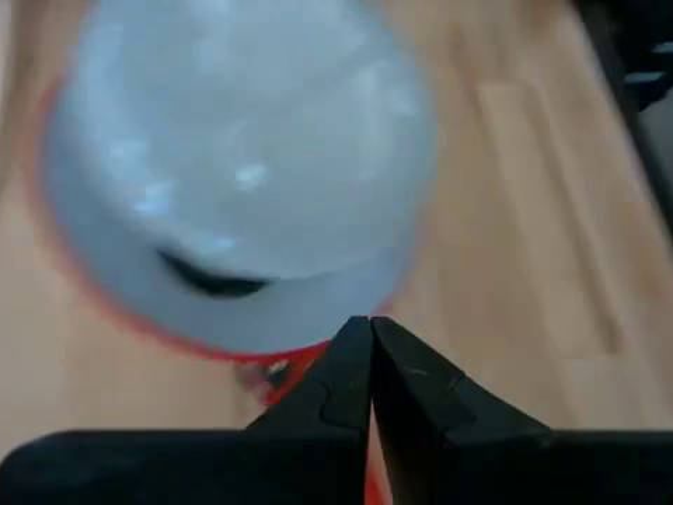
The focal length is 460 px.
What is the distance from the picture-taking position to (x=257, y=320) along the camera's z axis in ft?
0.846

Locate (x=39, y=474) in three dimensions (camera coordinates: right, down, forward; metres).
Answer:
(-0.023, 0.017, 0.034)

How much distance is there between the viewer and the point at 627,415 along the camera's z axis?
268 millimetres

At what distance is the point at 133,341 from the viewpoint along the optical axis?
0.243m

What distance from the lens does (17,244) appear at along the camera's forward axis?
253 mm

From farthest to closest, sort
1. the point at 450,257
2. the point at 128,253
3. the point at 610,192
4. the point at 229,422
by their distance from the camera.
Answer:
the point at 610,192, the point at 450,257, the point at 128,253, the point at 229,422

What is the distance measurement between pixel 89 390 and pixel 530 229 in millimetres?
283

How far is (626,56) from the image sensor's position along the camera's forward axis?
0.492 meters

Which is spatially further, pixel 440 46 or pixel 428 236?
pixel 440 46

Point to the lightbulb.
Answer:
(244, 155)

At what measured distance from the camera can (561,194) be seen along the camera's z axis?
12.58 inches

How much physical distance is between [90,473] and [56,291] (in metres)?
0.253

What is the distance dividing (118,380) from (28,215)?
0.113 m

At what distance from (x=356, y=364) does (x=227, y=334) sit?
0.188 metres

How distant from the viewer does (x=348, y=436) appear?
35mm

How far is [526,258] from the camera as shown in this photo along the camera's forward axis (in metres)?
0.297

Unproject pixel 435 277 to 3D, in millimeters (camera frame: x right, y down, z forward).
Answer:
(61, 15, 283)
